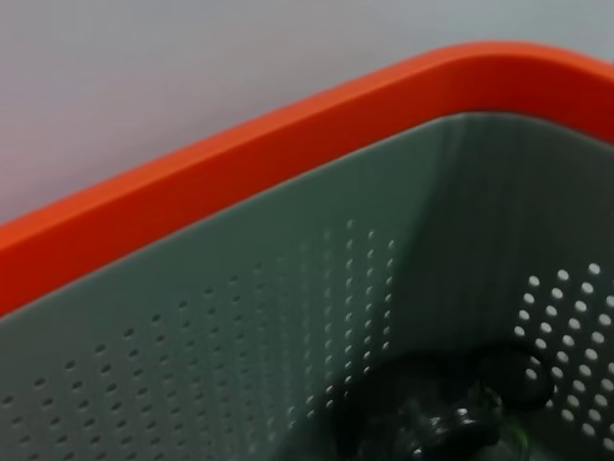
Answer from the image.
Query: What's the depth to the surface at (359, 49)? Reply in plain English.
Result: That's 11.7 inches.
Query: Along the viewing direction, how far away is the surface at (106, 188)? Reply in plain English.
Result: About 8.4 inches from the camera.
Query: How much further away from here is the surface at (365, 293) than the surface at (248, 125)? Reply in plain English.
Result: Close to 3.1 inches.
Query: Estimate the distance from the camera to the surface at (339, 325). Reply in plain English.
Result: Looks like 12.5 inches.
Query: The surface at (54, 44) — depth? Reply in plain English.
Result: Estimated at 8.4 inches.
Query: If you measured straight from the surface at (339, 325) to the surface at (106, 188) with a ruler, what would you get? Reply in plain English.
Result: approx 5.3 inches
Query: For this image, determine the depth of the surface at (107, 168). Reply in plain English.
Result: It's roughly 9.8 inches from the lens.
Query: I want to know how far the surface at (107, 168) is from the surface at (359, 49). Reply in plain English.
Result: Close to 4.3 inches.
